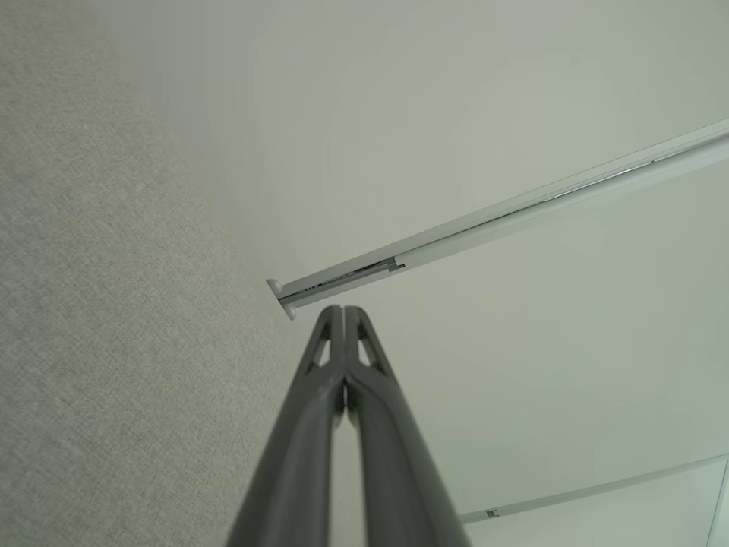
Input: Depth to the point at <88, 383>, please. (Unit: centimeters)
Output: 16.0
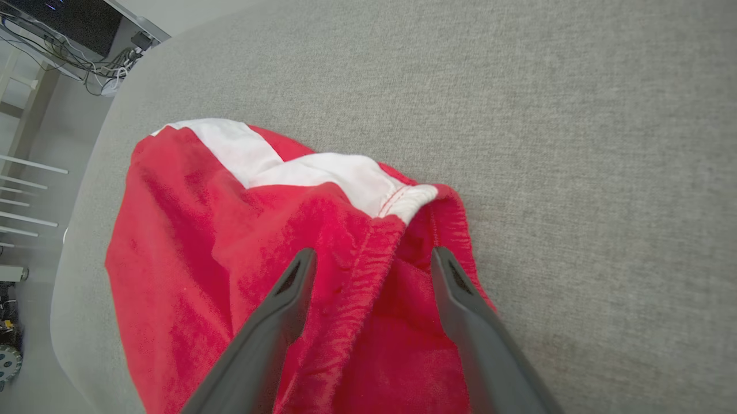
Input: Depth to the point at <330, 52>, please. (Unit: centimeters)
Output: 21.7
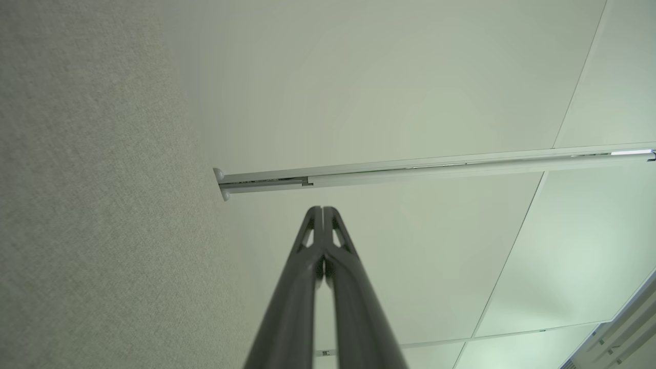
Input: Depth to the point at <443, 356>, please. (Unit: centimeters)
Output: 128.1
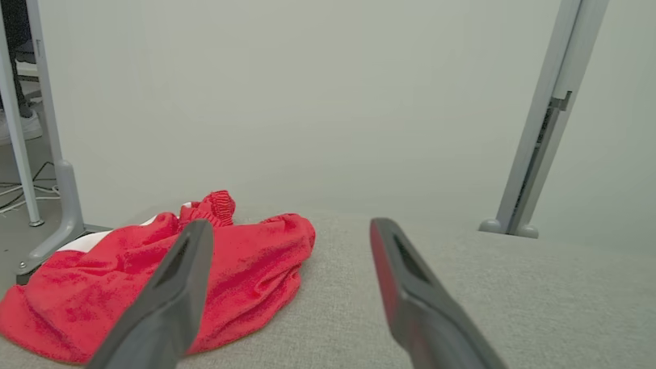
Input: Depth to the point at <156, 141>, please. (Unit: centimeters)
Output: 82.2
